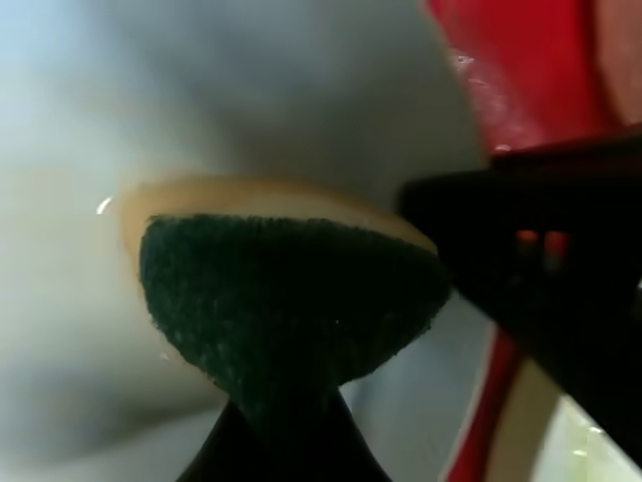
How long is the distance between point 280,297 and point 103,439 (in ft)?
0.176

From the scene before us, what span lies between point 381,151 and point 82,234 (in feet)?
0.200

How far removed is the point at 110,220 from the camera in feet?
0.240

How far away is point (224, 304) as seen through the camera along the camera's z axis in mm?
68

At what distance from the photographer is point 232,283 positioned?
0.068 metres

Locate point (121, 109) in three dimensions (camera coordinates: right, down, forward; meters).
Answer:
(-0.032, -0.021, 0.067)

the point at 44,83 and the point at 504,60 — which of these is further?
the point at 504,60

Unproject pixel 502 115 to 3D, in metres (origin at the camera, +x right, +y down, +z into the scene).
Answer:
(0.046, -0.032, 0.113)

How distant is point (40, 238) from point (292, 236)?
42 mm

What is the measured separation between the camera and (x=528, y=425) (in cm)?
14.7

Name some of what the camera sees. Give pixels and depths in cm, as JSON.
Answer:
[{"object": "sponge", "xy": [288, 308], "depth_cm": 6.9}]

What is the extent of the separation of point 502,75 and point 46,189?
104mm

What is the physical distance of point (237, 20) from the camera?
0.238 feet

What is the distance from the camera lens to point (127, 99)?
2.65 inches

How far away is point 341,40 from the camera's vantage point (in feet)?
0.272

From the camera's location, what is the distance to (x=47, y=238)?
0.227 feet

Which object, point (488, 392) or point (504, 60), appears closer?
point (504, 60)

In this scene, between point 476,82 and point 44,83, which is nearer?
point 44,83
